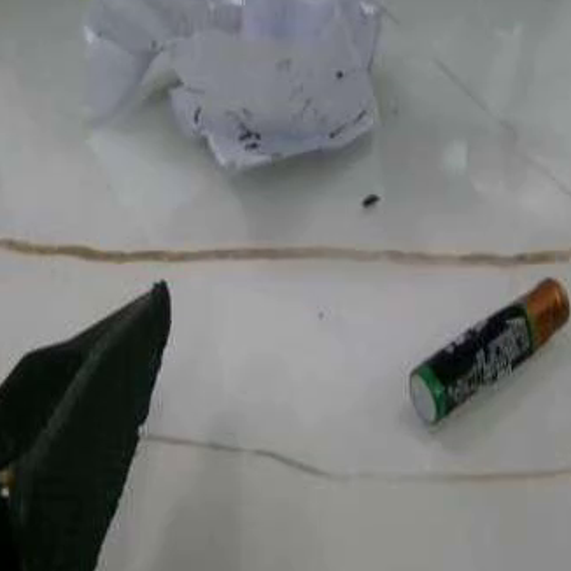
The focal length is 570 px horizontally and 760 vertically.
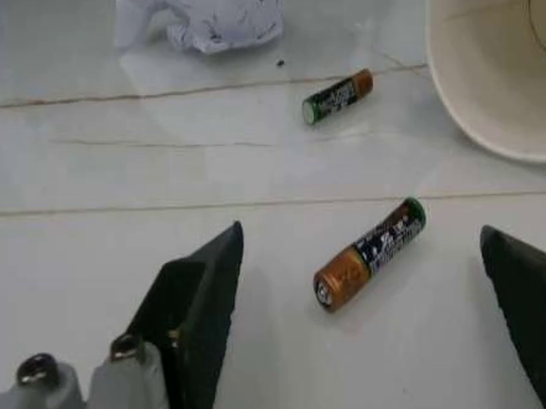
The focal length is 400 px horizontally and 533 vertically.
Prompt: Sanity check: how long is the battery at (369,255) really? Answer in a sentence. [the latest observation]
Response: It measures roughly 46 millimetres.

